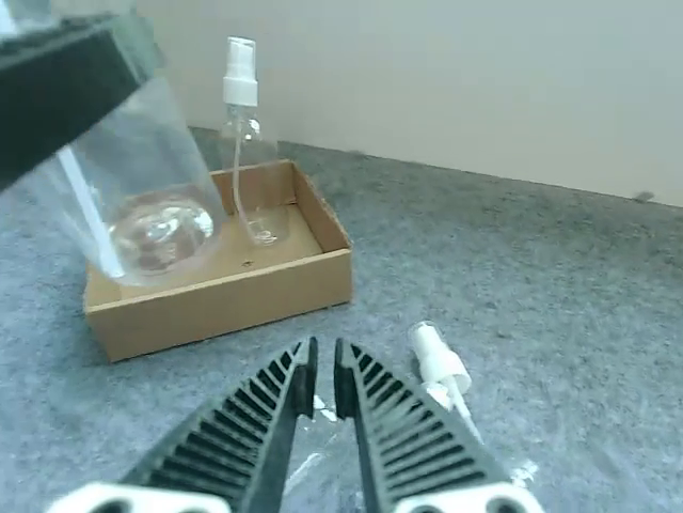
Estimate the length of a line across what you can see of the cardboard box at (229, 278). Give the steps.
Physical size ≈ 16.1 cm
Opposite edges: (104, 349), (337, 218)
Size in pixels = √((337 − 104)² + (349 − 218)²) = 267 px
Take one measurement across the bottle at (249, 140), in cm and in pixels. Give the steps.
Physical size ≈ 3.6 cm
Opposite edges: (220, 147), (271, 136)
Size in pixels = √((271 − 220)² + (147 − 136)²) = 52 px
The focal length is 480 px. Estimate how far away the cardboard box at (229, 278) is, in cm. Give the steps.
Depth = focal length × physical size / size in pixels = 480 × 16.1 / 267 = 28.9 cm
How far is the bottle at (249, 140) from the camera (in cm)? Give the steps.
Depth = focal length × physical size / size in pixels = 480 × 3.6 / 52 = 33.2 cm
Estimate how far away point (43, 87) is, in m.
0.080
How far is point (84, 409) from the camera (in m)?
0.257
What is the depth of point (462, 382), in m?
0.246
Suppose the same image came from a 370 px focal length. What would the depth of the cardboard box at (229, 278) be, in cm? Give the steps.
Depth = focal length × physical size / size in pixels = 370 × 16.1 / 267 = 22.3 cm
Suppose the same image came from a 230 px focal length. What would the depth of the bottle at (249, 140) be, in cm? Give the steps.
Depth = focal length × physical size / size in pixels = 230 × 3.6 / 52 = 15.9 cm
